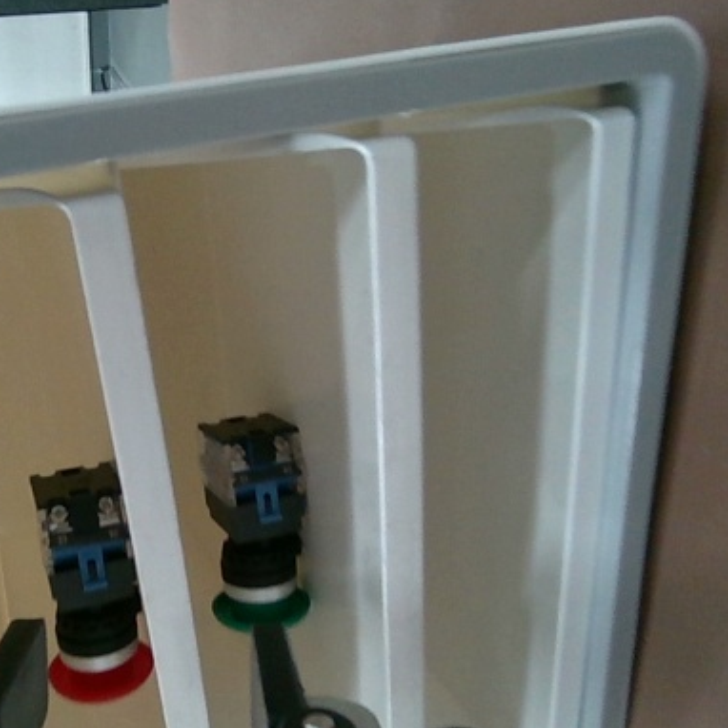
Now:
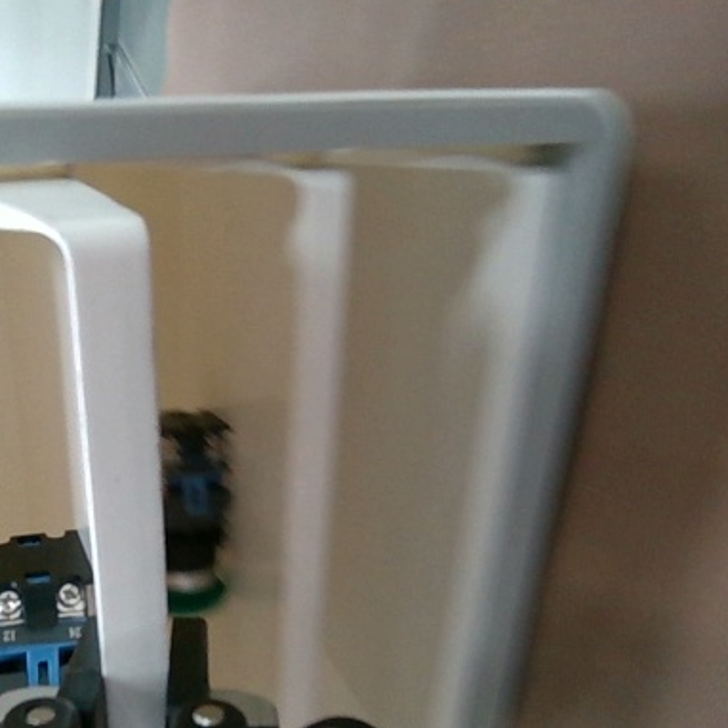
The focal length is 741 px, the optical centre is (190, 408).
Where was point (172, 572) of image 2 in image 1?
[250, 585]
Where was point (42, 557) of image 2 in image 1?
moved
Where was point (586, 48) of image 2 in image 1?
out of view
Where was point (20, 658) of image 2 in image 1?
moved
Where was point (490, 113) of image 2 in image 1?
[557, 55]
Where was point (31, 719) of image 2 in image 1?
on the gripper
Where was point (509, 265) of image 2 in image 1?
[586, 220]
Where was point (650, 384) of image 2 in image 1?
out of view
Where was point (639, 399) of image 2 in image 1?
out of view
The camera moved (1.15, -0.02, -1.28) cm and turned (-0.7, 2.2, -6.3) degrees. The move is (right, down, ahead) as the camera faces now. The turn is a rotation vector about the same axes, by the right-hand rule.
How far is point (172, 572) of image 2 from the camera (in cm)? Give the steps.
Match in image 1: (250, 585)
Lens distortion: small
Without the rotation = (250, 585) rotated by (0.7, -2.2, 6.3) degrees = (202, 579)
Disparity in x = 202 − 172 = 30 px
Pixels from centre = 202 − 190 = 12 px
Depth = (focal length × move right − pixels from centre × move ahead) ÷ disparity = (741 × 1.15 − 12 × (-1.28)) ÷ 30 = (852.15 − (-15.36)) ÷ 30 = 867.51 ÷ 30 = 28.9 cm
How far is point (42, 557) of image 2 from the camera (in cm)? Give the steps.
Match in image 1: it moved, so can't triangulate
Depth by eye ≈ 19.8 cm
